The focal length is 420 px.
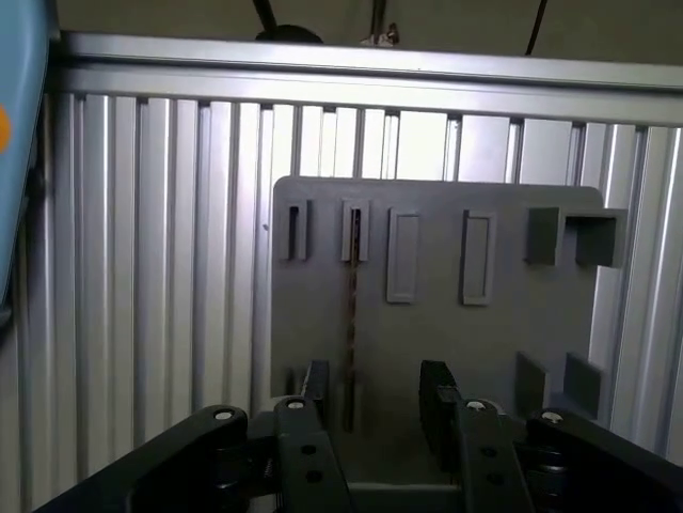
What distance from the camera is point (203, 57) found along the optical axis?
0.26m

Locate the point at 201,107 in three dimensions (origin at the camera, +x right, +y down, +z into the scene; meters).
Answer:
(-0.090, -0.098, 0.267)

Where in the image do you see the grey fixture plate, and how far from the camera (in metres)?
(502,354), 0.271 metres

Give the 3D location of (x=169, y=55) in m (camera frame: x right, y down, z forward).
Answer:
(-0.107, -0.128, 0.260)

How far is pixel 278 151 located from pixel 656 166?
0.24 metres

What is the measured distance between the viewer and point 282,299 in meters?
0.27

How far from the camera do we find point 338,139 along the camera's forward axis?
266 mm

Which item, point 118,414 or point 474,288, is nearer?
point 474,288

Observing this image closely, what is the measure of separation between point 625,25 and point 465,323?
3.740 feet

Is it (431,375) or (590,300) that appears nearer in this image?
(431,375)

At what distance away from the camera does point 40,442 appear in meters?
0.29

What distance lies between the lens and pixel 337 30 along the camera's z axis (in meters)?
1.02

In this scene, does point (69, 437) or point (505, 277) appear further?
point (69, 437)

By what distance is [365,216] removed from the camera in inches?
9.60

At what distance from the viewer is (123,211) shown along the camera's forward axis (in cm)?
27.1

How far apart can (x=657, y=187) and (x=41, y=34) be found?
37.3 centimetres

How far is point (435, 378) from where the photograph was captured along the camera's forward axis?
13.7 cm

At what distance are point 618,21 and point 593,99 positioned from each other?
40.38 inches
